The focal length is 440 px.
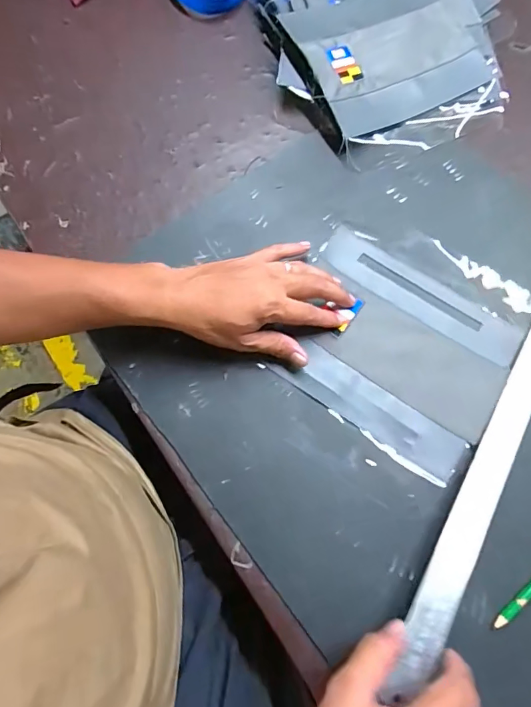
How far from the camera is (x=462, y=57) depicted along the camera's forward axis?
512 mm

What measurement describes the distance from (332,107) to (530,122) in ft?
0.82

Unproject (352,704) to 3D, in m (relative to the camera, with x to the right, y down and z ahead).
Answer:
(0.054, 0.213, 0.278)

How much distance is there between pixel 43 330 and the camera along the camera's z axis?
38.1cm

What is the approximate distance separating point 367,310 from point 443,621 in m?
0.27

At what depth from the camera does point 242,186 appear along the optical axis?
49.2 cm

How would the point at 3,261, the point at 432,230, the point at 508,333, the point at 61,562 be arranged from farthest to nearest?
the point at 432,230
the point at 508,333
the point at 3,261
the point at 61,562

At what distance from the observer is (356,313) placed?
438mm

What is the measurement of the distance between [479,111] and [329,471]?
469 mm

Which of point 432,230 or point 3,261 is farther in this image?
point 432,230

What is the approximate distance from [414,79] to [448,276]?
0.848 ft

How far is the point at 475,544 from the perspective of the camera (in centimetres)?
35.2

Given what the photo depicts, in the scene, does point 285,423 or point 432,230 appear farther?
point 432,230

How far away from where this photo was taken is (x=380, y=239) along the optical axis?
0.47 metres

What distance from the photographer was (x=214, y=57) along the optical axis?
0.55 metres

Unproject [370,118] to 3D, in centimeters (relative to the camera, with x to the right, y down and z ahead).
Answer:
(12.3, -27.7, 49.4)

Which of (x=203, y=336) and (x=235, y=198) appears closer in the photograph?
(x=203, y=336)

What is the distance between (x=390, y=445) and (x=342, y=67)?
0.43m

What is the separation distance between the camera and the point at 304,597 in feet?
1.21

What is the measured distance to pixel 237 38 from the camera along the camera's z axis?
56.3 cm

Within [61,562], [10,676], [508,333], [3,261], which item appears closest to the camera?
[10,676]

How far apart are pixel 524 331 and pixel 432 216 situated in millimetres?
161

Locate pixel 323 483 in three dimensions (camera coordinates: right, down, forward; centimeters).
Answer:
(5.2, 11.5, 39.6)
